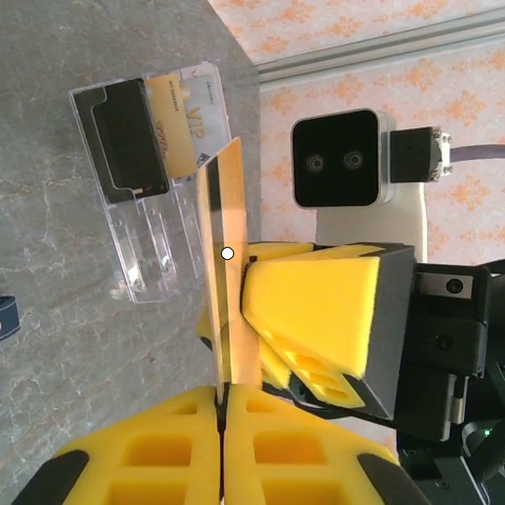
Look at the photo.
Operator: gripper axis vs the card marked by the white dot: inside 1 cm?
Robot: Nope.
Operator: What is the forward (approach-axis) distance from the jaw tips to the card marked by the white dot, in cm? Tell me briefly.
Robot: Still 2.0 cm.
